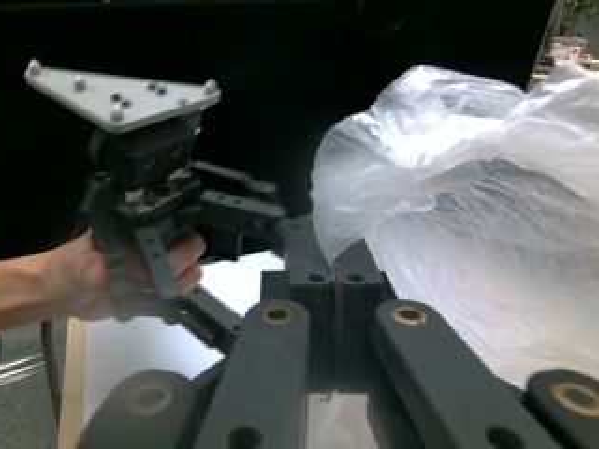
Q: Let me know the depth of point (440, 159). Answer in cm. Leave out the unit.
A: 10.6
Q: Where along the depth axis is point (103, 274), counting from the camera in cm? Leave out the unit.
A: 22.4
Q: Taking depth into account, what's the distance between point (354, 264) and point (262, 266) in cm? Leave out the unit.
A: 51.9
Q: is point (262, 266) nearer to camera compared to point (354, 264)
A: No
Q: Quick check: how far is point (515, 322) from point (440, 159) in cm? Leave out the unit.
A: 7.6
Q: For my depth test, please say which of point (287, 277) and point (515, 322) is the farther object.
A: point (515, 322)
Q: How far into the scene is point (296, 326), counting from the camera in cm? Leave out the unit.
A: 6.8
